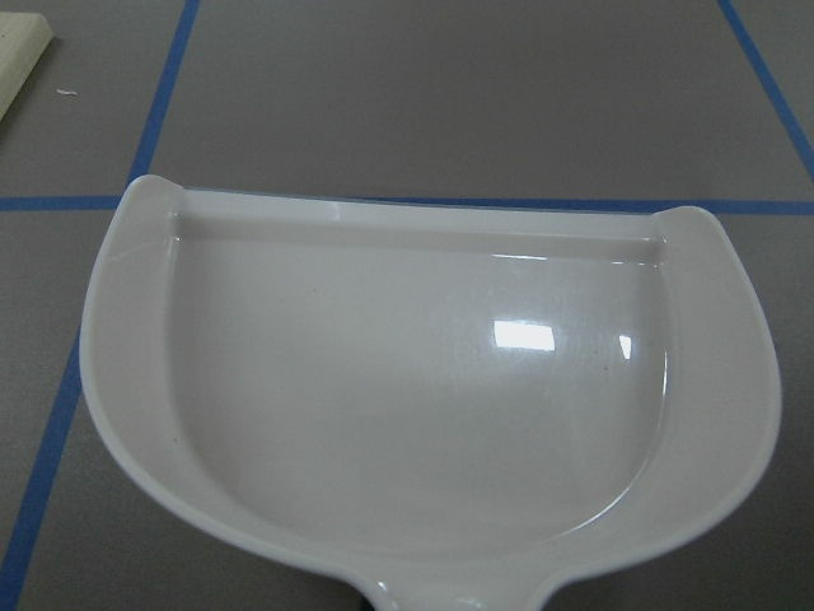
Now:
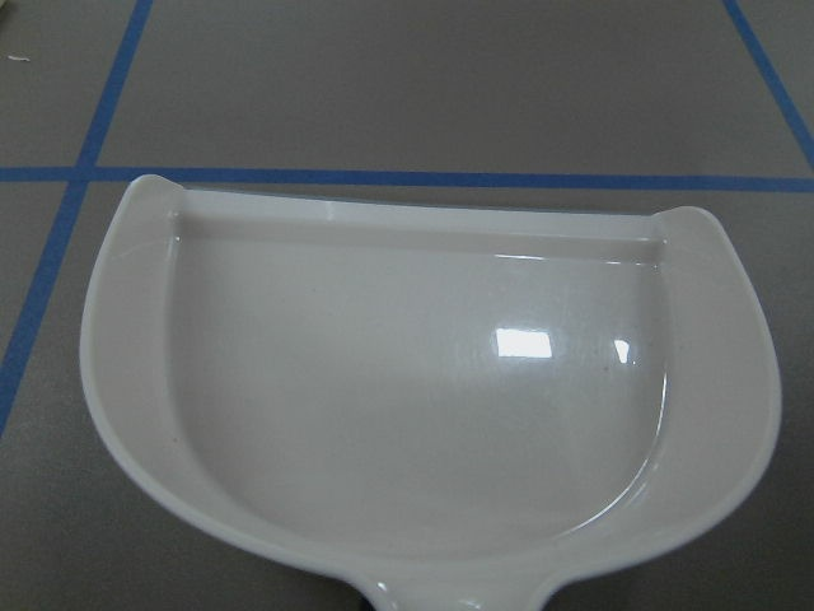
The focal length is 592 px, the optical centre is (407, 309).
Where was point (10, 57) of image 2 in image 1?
[59, 91]
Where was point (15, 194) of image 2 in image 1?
[68, 222]
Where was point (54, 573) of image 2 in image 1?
[115, 574]
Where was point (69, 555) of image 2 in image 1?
[128, 558]
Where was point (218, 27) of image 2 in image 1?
[250, 60]
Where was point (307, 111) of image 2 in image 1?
[336, 140]
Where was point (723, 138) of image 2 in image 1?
[732, 162]
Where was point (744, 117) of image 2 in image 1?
[753, 142]
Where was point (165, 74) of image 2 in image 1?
[203, 106]
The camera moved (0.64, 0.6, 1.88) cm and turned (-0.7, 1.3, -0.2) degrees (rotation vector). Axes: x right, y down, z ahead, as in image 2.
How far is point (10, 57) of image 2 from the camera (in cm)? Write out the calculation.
Same point in image 1: (59, 91)
Lens distortion: small
Without the rotation = (59, 91) rotated by (0.7, -1.3, 0.2) degrees = (40, 78)
Parallax in x = 40 − 10 = 30 px
Pixels from centre = 40 − 407 = -367 px
Depth = (focal length × move right − pixels from centre × move ahead) / parallax = (592 × 0.64 − (-367) × 1.88) / 30 = (378.88 − (-689.96)) / 30 = 1068.84 / 30 = 35.6 cm
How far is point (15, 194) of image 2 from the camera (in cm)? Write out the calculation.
Same point in image 1: (68, 222)
Lens distortion: small
Without the rotation = (68, 222) rotated by (0.7, -1.3, 0.2) degrees = (50, 212)
Parallax in x = 50 − 15 = 35 px
Pixels from centre = 50 − 407 = -357 px
Depth = (focal length × move right − pixels from centre × move ahead) / parallax = (592 × 0.64 − (-357) × 1.88) / 35 = (378.88 − (-671.16)) / 35 = 1050.04 / 35 = 30.0 cm
